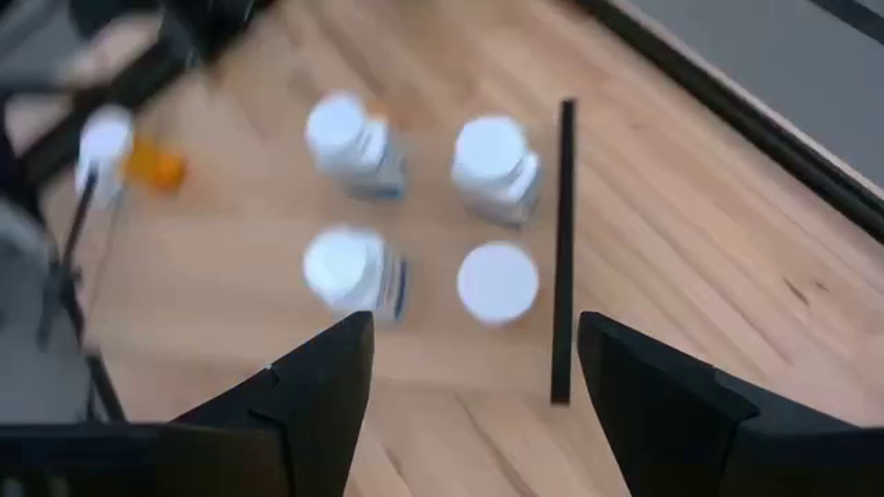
**What depth would a depth sensor at the camera report for the white cap at (499,280) in cm? No need to be exact.**
25 cm.

**What depth would a depth sensor at the camera report for the white-capped bottle at (495,170) in cm? No need to be exact.**
25 cm.

**To point the jaws dead-on at the white-capped bottle at (495,170), how much should they move horizontally and vertically in the end effector's frame in cm? No need to be exact.**
Right: 2 cm, then up: 1 cm.

**hand lined up w/ the white cap at (499,280) to within 4 cm?**
No.

